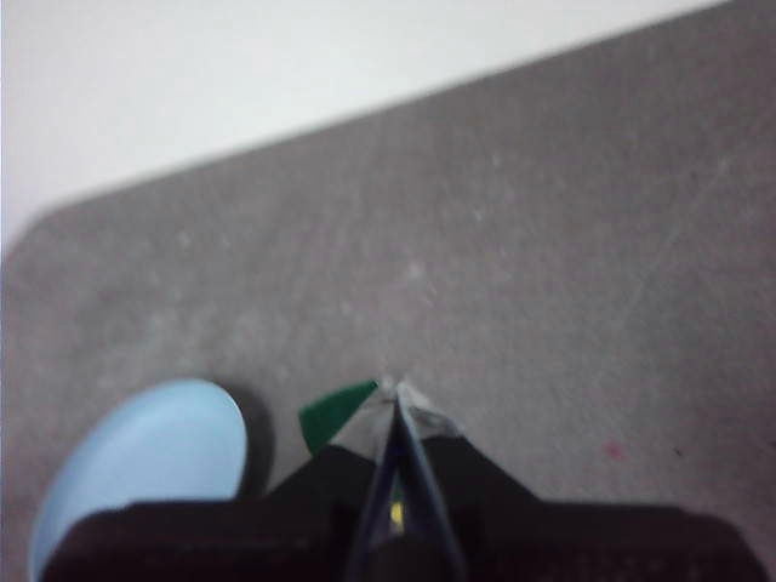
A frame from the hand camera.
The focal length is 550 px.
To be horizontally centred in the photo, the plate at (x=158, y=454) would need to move right.
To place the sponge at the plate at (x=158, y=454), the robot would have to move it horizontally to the left in the image.
